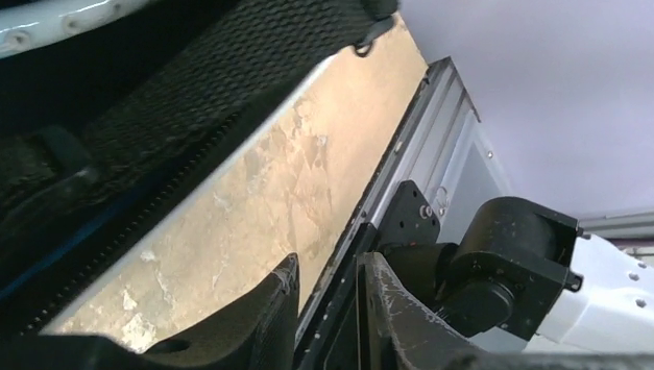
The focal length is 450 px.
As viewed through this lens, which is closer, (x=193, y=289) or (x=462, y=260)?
(x=193, y=289)

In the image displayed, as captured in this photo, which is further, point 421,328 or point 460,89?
point 460,89

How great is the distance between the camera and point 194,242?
0.26 meters

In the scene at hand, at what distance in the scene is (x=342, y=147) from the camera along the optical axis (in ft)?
1.23

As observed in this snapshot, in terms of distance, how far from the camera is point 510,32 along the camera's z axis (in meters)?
0.48

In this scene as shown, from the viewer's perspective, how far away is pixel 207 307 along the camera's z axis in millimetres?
264

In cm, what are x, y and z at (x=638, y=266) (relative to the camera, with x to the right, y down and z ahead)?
(19.9, 5.2, 26.9)

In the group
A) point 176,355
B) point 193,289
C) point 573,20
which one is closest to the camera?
point 176,355

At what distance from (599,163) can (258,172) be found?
0.46 meters

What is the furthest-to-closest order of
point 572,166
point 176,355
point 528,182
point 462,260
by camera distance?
point 528,182 > point 572,166 > point 462,260 > point 176,355

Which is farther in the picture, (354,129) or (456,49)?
(456,49)

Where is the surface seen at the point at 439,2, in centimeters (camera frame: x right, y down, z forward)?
(12.7, -20.5, 49.4)

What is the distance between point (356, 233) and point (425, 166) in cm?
13.6

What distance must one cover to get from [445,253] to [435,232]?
4.63 inches

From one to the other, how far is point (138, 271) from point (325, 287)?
142mm

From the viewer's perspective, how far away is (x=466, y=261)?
28.2cm

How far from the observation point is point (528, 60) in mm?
496

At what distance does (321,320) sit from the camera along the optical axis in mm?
327

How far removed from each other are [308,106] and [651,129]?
0.41 meters

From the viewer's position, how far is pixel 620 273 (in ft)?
0.86

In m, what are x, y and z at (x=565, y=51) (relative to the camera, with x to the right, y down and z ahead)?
(0.262, -0.146, 0.470)

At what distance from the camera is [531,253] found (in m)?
0.27

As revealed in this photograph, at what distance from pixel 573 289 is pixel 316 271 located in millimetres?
173
